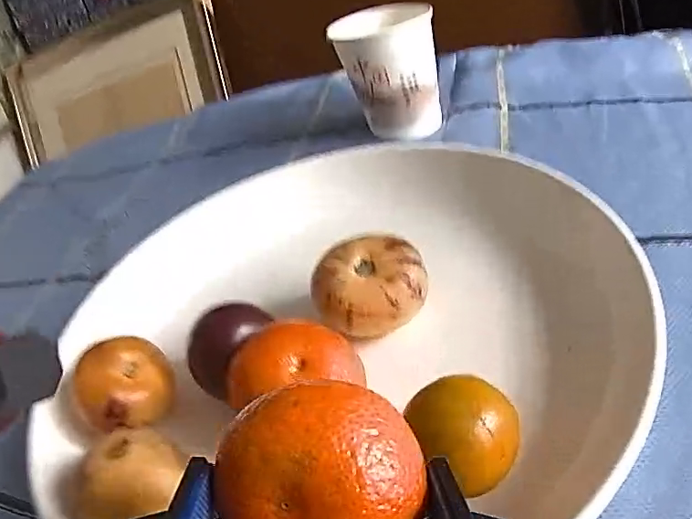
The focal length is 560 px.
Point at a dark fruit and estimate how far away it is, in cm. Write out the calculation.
Pixel: (224, 327)
Opposite edges: (197, 383), (245, 303)
Size in the image = √((245 - 197)² + (383 - 303)²) = 93 px
Real size ≈ 3.6 cm
Distance = focal length × real size / size in the image = 560 × 3.6 / 93 = 21.7 cm
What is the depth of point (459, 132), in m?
0.35
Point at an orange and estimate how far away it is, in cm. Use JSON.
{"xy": [319, 467], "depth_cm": 10.1}
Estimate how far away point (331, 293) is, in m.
0.22
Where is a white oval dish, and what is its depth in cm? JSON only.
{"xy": [543, 294], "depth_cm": 22.0}
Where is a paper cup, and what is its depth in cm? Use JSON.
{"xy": [386, 47], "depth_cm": 32.2}
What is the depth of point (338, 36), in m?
0.33
